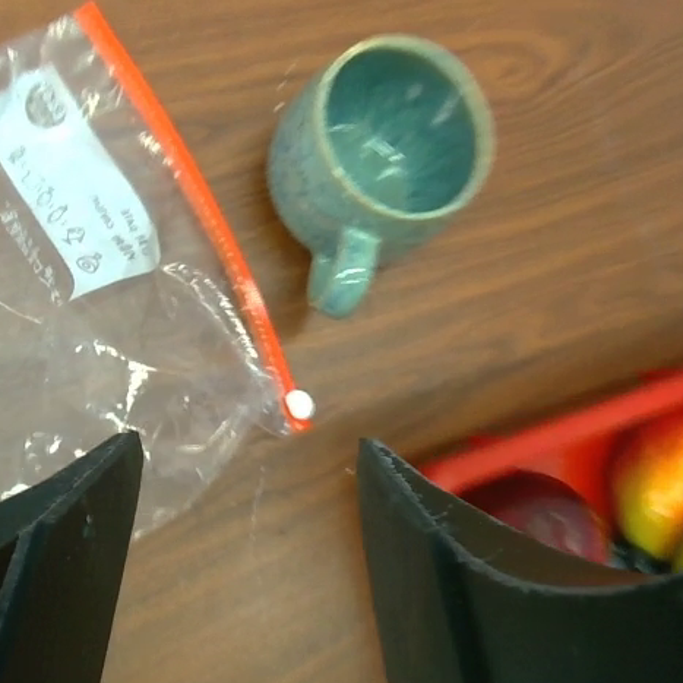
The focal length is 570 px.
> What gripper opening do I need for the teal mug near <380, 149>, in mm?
118 mm
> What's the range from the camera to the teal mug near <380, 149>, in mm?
352 mm
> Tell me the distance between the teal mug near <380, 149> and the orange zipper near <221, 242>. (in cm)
11.9 cm
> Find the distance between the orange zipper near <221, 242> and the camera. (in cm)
32.0 cm
